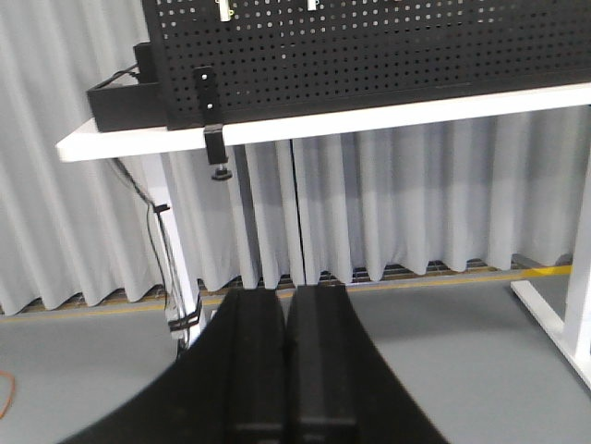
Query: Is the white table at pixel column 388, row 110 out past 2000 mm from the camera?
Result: No.
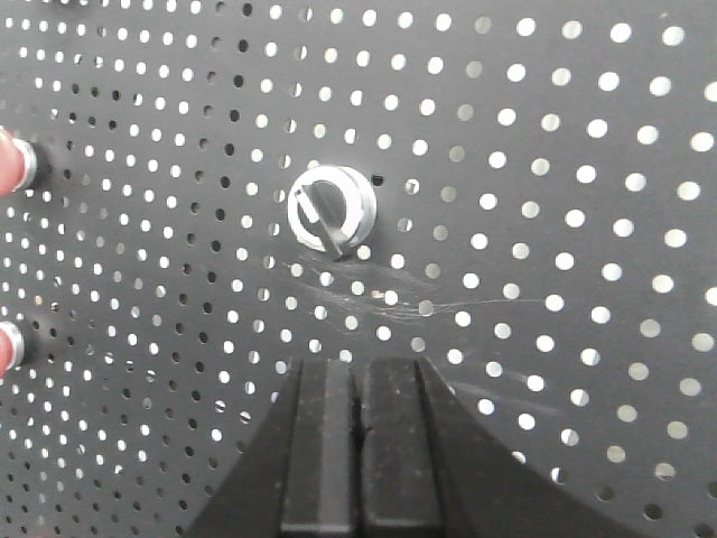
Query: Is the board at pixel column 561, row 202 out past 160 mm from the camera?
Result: Yes.
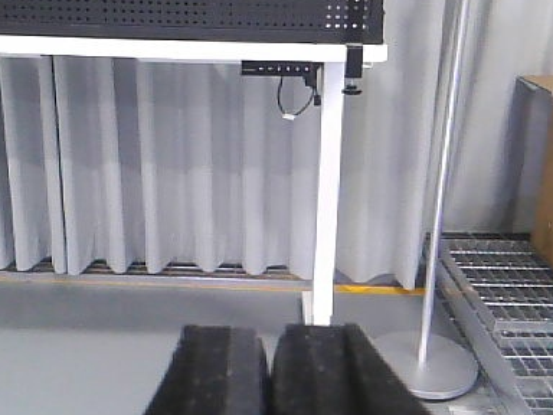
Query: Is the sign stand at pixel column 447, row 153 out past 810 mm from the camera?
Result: Yes.
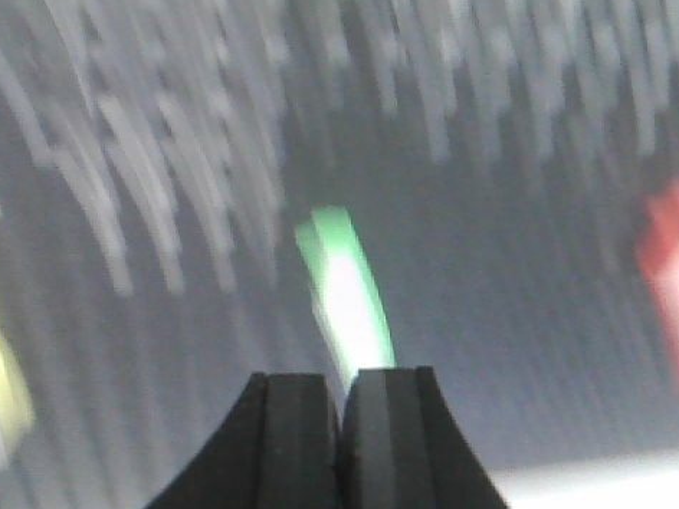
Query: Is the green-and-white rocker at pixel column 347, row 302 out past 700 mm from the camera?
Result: No.
